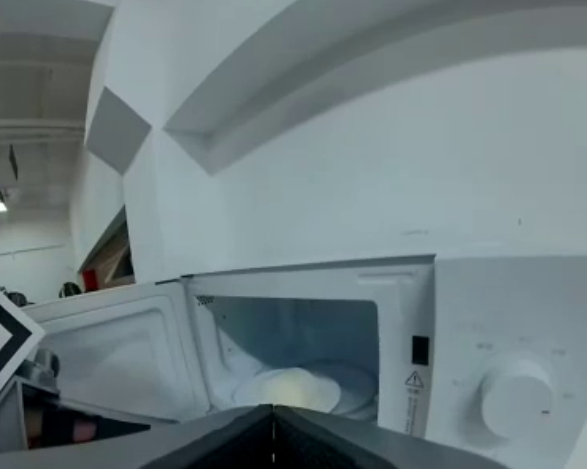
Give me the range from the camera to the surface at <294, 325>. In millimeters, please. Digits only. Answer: 503
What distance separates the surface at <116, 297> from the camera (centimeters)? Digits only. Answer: 25.7
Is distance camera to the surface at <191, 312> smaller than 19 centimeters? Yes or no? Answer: No.
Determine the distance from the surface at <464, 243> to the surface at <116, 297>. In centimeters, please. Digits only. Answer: 51.4
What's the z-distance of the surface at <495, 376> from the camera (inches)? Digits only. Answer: 3.3
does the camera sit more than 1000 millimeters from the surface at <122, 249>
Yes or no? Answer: Yes.
